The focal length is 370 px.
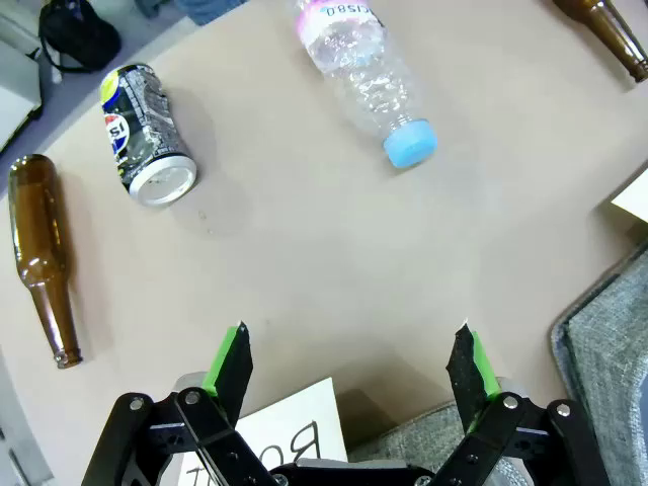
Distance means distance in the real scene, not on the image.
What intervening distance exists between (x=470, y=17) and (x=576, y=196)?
0.544 feet

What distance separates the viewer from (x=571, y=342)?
192mm

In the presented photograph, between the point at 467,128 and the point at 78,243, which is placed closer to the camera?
the point at 467,128

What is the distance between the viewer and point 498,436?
77 mm

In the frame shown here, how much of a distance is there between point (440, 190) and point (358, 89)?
0.281ft

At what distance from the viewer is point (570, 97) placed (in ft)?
0.74

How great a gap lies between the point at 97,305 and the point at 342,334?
21.0 centimetres

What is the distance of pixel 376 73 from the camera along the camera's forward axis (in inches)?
8.62

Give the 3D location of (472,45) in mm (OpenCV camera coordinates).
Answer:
(116, -159, 241)

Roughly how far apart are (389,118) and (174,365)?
232mm

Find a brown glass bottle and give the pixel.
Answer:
(39, 252)

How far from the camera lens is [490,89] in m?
0.24

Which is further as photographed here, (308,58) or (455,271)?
(308,58)

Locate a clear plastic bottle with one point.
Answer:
(369, 77)

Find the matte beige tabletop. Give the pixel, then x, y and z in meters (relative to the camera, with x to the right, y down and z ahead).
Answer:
(324, 252), at (0.000, 0.003, 0.245)

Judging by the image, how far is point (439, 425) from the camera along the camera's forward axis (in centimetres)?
19.0

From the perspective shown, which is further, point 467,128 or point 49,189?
point 49,189

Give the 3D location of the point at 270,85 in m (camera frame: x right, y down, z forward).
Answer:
(-0.041, -0.126, 0.264)

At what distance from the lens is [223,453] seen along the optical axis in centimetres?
7.6

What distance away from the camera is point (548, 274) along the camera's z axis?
0.717ft
